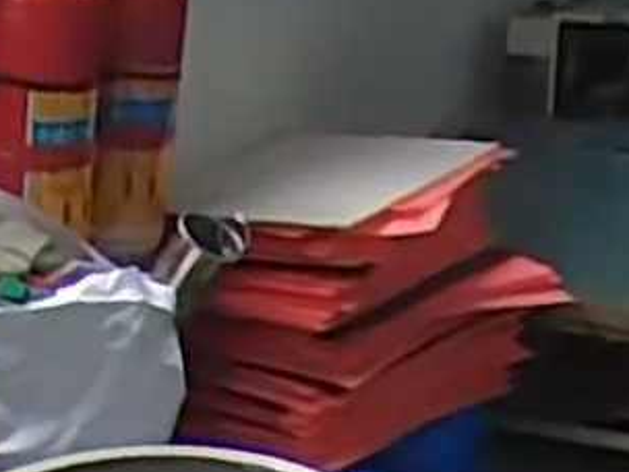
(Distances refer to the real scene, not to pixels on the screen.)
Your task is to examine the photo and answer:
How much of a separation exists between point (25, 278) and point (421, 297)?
2.128 feet

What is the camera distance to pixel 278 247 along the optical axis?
1674mm

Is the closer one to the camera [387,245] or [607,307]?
[387,245]

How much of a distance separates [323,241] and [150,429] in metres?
0.533

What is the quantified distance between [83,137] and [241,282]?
37.1cm

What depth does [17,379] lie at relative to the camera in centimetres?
110.8

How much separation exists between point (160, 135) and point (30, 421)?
0.462 metres

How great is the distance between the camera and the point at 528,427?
2079mm

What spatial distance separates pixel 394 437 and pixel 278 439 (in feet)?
0.783

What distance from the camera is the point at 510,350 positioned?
198.9 centimetres

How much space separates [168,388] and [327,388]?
20.11 inches

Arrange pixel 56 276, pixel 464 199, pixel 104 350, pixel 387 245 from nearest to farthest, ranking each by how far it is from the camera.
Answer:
pixel 104 350 → pixel 56 276 → pixel 387 245 → pixel 464 199

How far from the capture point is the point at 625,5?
8.799 feet

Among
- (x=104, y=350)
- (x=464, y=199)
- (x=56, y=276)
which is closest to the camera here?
(x=104, y=350)

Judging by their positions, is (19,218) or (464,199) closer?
(19,218)

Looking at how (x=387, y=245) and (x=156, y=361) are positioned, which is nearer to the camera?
(x=156, y=361)

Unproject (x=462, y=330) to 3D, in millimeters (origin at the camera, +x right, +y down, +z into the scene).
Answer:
(194, 124, 1901)

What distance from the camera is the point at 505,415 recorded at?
2.049 m

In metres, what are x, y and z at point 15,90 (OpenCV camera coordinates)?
(-0.282, -0.138, 1.339)

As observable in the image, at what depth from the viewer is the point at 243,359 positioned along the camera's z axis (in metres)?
1.723

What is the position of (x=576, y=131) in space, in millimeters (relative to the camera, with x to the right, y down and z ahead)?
(441, -176, 2463)

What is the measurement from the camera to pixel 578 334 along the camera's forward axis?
6.700 feet

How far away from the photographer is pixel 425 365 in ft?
6.198
